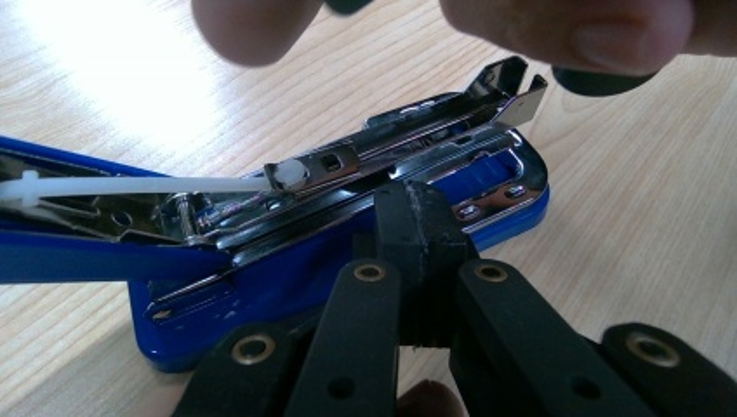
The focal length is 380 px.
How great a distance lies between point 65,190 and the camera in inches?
2.87

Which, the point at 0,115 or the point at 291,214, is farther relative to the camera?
the point at 0,115

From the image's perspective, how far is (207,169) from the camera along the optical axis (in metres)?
0.14

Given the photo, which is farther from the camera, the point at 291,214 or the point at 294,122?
the point at 294,122

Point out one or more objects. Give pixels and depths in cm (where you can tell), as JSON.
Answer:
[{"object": "thin white pusher rod", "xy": [148, 185], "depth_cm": 8.4}, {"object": "metal staple channel", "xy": [365, 186], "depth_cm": 9.8}, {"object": "blue stapler", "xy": [348, 261]}]

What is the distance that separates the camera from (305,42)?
188 mm

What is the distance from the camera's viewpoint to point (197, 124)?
0.15m

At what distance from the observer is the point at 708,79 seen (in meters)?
0.17

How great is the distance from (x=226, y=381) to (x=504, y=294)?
0.04m

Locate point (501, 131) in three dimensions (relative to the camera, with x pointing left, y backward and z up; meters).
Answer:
(-0.043, -0.122, 0.025)

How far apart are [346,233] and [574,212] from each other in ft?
0.28

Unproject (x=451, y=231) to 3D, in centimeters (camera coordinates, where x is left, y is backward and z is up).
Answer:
(-1.7, -7.8, -0.5)

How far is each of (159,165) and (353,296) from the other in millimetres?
116

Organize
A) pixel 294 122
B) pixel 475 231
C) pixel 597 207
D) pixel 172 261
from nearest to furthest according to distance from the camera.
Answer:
pixel 172 261
pixel 475 231
pixel 597 207
pixel 294 122

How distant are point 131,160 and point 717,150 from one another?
229 mm

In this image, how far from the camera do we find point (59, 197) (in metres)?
0.07

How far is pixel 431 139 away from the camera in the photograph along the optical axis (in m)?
0.11

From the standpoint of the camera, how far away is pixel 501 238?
0.12m
